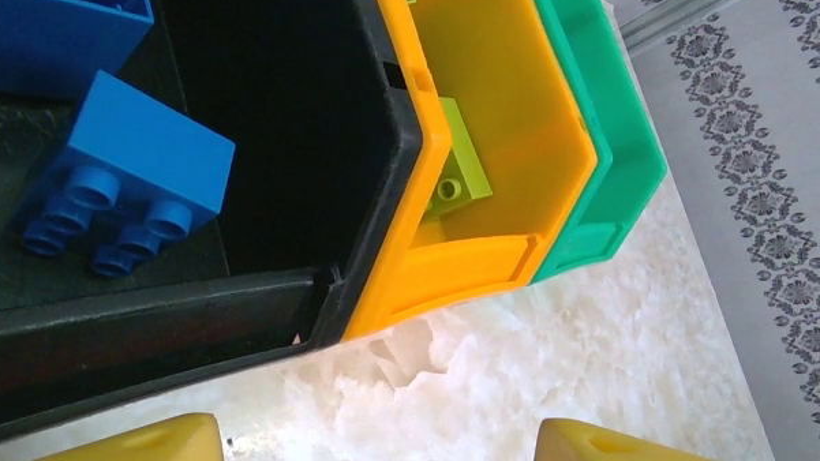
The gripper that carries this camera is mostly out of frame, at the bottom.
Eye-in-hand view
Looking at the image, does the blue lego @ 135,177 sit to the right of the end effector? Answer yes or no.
No.
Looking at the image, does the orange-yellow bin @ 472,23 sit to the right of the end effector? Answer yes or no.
Yes.
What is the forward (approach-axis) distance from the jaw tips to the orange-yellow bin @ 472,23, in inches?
7.5 in.
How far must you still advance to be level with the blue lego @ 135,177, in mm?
33 mm.
